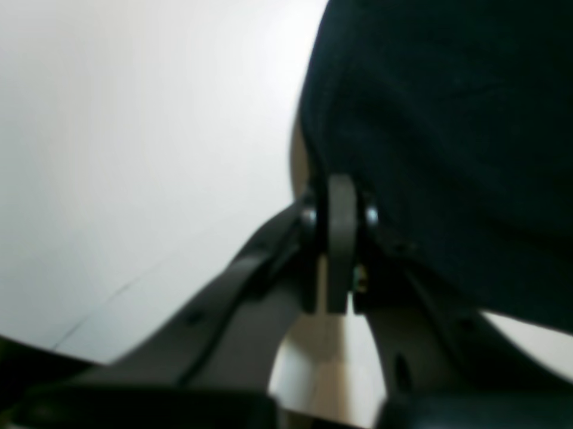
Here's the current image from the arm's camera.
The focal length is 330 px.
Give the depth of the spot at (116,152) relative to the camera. 149 mm or so.
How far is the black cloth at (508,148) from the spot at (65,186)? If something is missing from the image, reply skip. Just about 206 mm.
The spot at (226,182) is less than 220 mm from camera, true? Yes.
